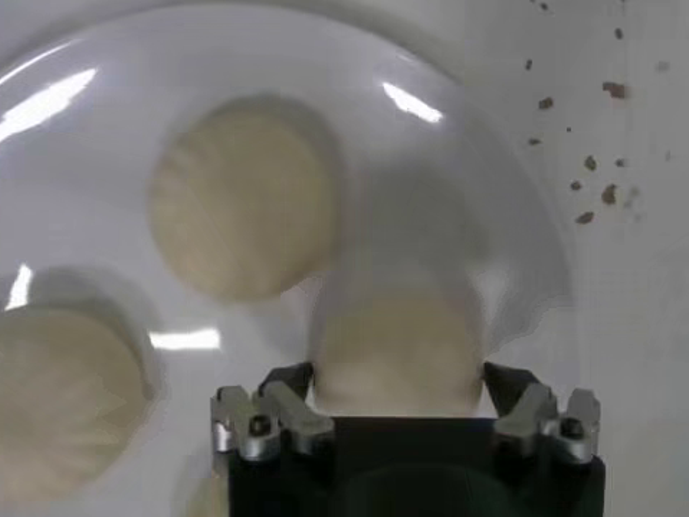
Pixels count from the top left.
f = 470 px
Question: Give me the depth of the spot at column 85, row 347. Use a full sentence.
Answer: From the viewpoint of this photo, the spot at column 85, row 347 is 0.220 m away.

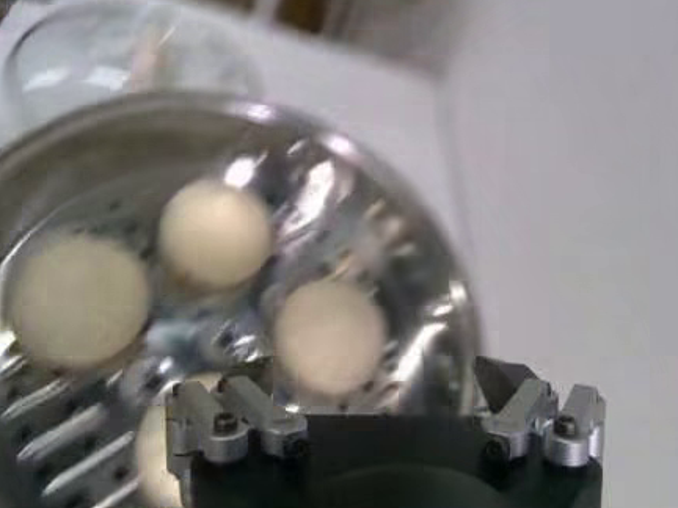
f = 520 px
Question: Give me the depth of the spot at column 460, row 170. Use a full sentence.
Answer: From the viewpoint of this photo, the spot at column 460, row 170 is 0.726 m away.

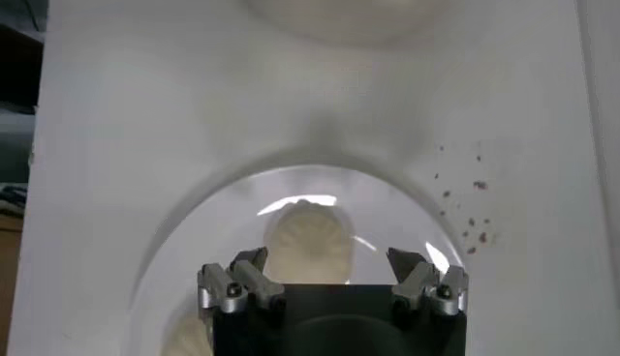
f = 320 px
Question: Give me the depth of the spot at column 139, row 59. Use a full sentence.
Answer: From the viewpoint of this photo, the spot at column 139, row 59 is 0.316 m away.

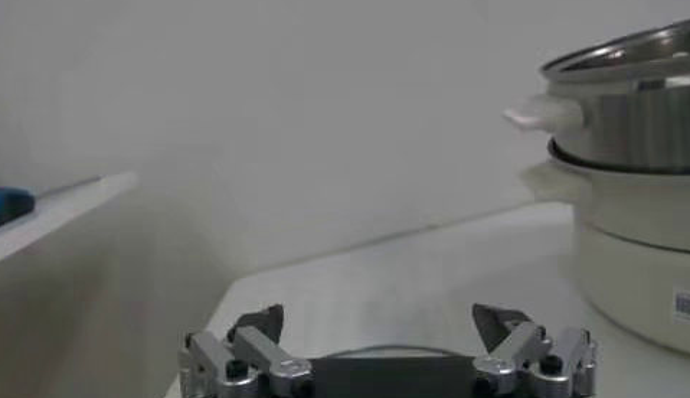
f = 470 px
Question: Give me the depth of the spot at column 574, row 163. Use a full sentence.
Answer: From the viewpoint of this photo, the spot at column 574, row 163 is 0.367 m away.

